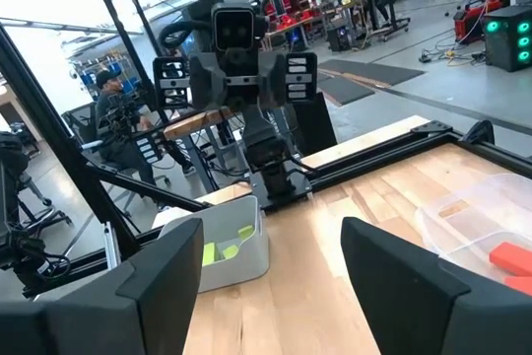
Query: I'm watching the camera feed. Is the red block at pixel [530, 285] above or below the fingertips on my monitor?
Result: Below.
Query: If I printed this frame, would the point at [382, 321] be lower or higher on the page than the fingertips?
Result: Lower.
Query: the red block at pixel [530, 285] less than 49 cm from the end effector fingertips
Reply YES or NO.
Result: YES.
